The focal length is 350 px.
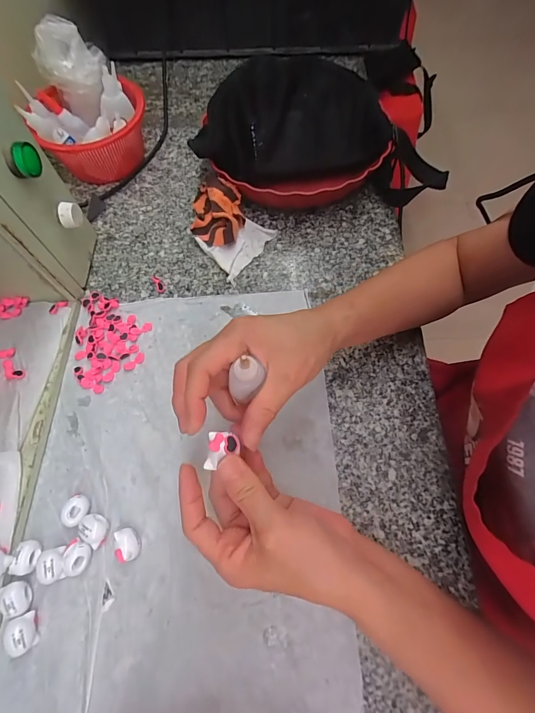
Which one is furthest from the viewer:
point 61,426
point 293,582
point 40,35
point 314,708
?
point 40,35

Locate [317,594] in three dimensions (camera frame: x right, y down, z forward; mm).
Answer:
(29, 140, 206)

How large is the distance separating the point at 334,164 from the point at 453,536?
0.449 m

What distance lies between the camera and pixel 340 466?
335mm

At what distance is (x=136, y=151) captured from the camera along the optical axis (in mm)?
477

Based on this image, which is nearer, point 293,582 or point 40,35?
point 293,582

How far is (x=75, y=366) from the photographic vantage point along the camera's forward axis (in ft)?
1.252

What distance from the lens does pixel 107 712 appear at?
0.875 ft

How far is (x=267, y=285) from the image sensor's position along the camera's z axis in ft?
1.386

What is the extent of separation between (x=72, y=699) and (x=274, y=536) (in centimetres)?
23.4

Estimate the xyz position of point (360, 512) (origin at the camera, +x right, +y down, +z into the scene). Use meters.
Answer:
(0.084, 0.142, 0.319)

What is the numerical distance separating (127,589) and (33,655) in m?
0.085

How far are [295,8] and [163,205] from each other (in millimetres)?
422

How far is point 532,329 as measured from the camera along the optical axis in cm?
21.9

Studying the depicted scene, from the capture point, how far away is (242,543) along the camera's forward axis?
22.2 centimetres

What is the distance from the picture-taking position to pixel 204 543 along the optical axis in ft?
0.747

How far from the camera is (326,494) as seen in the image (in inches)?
12.84

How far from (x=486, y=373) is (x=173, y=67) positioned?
0.699m

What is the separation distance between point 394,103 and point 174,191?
0.805 meters

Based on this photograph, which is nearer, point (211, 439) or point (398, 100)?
point (211, 439)

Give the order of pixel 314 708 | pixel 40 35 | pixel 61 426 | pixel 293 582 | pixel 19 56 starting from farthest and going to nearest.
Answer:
pixel 19 56 → pixel 40 35 → pixel 61 426 → pixel 314 708 → pixel 293 582

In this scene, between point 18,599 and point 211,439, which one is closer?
point 211,439

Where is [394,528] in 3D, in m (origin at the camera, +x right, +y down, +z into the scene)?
(0.113, 0.154, 0.313)
